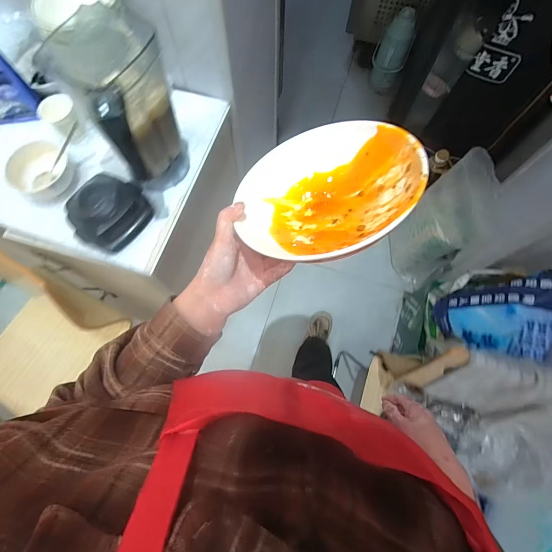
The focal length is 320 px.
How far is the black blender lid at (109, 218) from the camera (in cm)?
62.7
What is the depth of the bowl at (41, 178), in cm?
67.4
